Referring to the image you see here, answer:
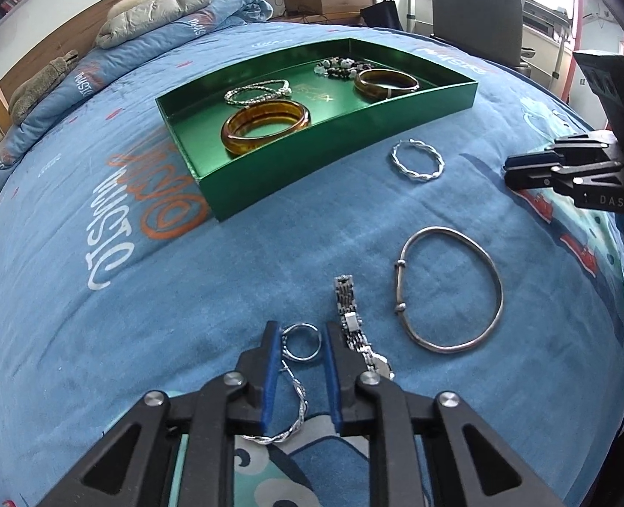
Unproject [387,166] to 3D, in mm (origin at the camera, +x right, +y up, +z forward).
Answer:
(52, 60, 169)

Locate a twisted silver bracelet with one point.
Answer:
[416,165]

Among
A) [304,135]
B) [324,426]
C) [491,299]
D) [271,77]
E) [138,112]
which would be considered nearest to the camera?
[324,426]

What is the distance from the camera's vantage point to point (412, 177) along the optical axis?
0.161 m

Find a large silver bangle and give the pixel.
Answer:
[449, 287]

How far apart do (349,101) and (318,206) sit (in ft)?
0.469

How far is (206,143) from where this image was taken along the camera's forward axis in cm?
20.6

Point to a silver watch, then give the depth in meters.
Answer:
[355,326], 0.116 meters

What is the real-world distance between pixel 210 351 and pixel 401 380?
0.093m

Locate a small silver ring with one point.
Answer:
(301, 341)

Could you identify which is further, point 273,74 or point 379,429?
point 273,74

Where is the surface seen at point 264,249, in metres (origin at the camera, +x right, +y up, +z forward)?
(-0.026, 0.002, 0.143)

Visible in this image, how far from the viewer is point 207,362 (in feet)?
0.375

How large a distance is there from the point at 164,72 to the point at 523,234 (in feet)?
2.464

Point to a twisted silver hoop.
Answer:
[293, 416]

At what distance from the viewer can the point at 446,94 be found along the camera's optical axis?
0.614ft

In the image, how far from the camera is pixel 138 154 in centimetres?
22.1

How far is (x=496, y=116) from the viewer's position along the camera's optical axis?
0.217 m

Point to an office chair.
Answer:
(477, 9)

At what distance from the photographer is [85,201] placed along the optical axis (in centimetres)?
19.7

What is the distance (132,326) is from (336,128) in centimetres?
17.4

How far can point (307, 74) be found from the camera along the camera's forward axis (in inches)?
10.85

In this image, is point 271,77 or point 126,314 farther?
point 271,77
